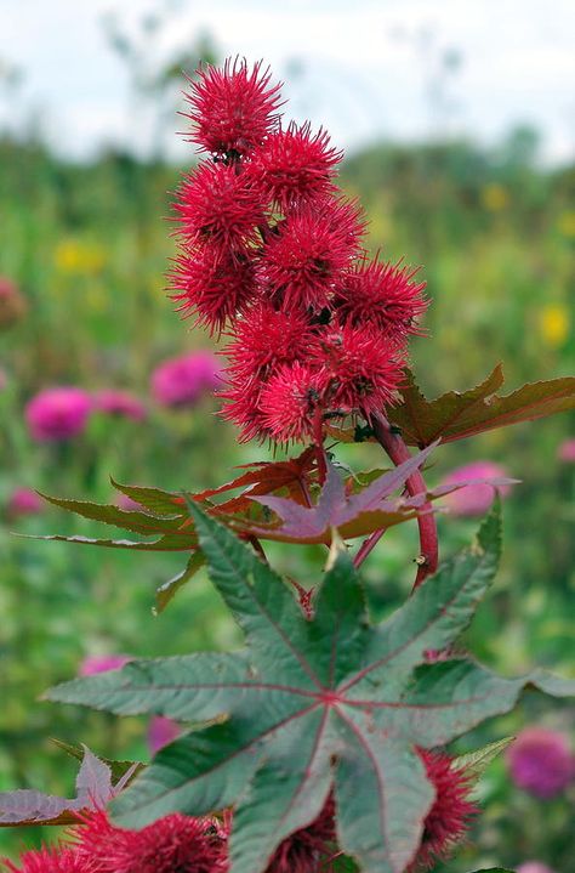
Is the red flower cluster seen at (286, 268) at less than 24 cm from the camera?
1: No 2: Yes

1

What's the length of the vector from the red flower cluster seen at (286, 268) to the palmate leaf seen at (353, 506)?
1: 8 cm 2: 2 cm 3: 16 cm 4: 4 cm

1

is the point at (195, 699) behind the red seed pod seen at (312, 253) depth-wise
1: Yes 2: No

2

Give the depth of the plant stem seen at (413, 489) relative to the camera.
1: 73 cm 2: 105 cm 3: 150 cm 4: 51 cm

4

